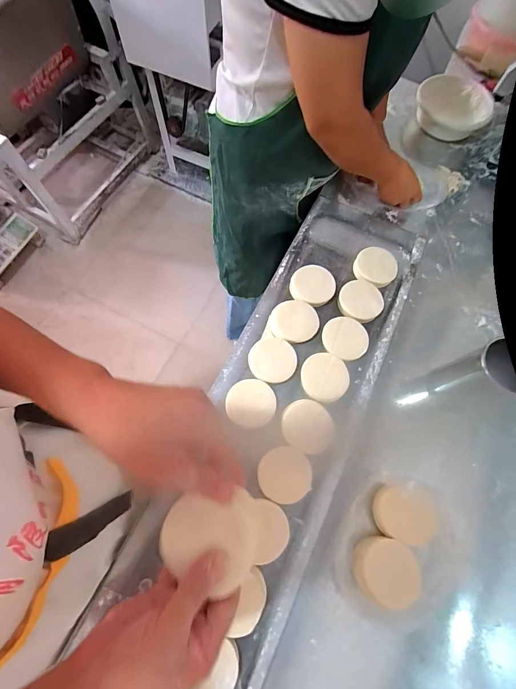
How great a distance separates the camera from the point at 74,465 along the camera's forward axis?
1.420ft

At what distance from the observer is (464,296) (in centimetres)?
72.0

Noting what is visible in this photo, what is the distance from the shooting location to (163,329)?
1563 millimetres

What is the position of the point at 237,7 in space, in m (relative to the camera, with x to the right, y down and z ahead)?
(-0.032, -0.512, 0.497)

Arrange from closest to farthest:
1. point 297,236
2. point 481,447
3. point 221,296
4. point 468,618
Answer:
point 468,618 < point 481,447 < point 297,236 < point 221,296

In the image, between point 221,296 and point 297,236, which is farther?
point 221,296

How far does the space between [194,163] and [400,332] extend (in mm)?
1681

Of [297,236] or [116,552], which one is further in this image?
[297,236]

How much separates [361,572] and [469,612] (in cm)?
18.1

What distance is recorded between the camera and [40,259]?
170.0 cm

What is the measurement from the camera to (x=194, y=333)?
154.9cm

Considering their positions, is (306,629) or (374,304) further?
(374,304)

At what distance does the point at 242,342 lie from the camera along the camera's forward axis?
636 millimetres

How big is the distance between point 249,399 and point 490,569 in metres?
0.48

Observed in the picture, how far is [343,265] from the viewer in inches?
27.94

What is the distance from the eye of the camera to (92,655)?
250mm

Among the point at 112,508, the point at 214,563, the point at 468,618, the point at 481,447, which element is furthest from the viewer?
the point at 481,447

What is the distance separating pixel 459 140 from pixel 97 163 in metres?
1.88

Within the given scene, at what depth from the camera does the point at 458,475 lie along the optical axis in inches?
22.83

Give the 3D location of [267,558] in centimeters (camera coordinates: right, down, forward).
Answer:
(1.4, 32.7, 49.9)

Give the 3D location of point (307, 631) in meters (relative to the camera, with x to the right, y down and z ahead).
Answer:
(0.078, 0.444, 0.507)

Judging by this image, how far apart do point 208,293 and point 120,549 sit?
4.350 ft

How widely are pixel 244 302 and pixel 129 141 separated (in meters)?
1.46
